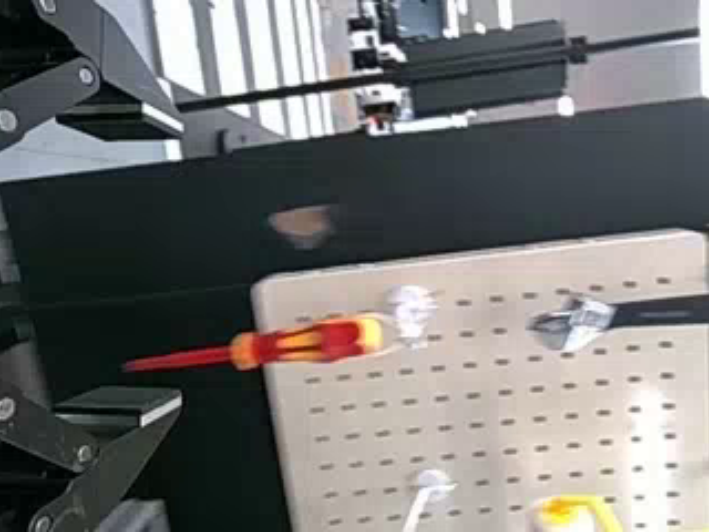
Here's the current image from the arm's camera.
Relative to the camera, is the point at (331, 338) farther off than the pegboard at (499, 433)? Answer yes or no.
No.
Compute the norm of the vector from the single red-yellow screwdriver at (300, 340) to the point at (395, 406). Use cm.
15.7 cm.
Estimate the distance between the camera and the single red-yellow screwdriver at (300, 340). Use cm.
37.6 cm.
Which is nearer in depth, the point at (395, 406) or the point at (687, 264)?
The point at (687, 264).
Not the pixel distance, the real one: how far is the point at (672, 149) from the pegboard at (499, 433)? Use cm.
33.0 cm.
